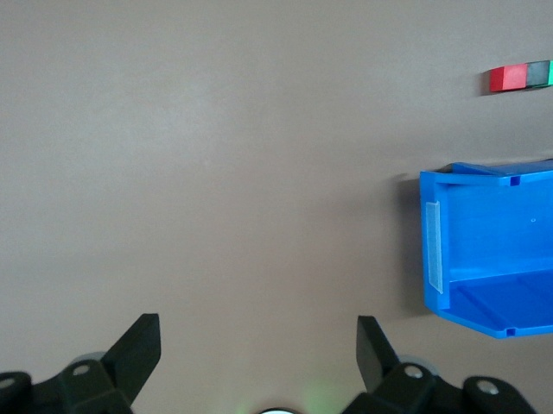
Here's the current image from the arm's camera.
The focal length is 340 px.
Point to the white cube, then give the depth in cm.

I can't see the white cube here.

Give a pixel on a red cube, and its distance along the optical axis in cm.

(507, 78), 51.4cm

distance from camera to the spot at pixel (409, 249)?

From the viewpoint of this photo, the spot at pixel (409, 249) is 60.9cm away.

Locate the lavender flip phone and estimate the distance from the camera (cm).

I can't see the lavender flip phone here.

